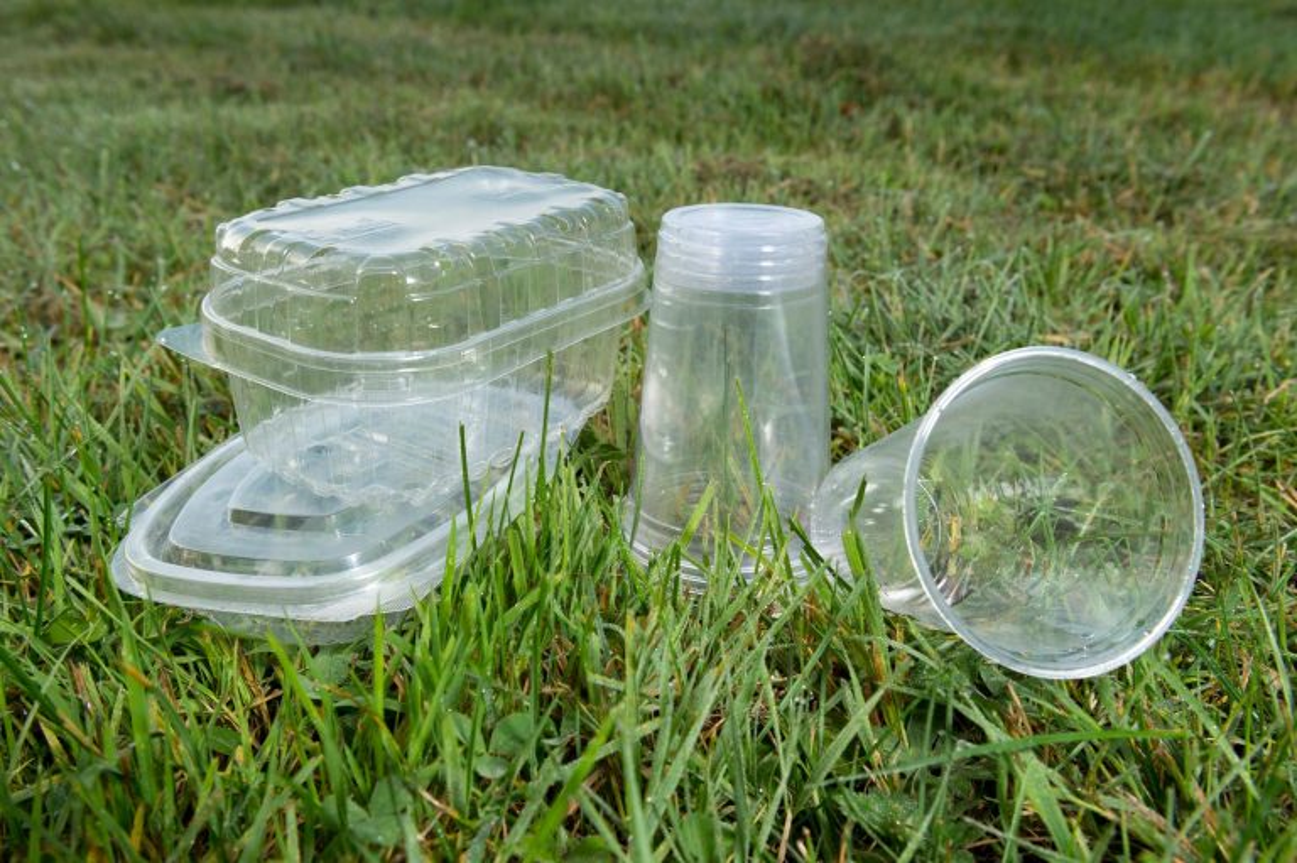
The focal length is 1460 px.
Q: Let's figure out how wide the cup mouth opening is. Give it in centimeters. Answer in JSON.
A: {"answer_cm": 9.2}
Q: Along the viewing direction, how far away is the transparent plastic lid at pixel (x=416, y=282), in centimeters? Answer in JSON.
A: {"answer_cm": 42.8}
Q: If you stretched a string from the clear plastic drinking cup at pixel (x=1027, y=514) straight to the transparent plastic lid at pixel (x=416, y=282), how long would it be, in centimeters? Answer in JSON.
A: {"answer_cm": 20.5}
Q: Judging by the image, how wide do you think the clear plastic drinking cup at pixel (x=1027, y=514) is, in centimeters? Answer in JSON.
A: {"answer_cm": 9.9}
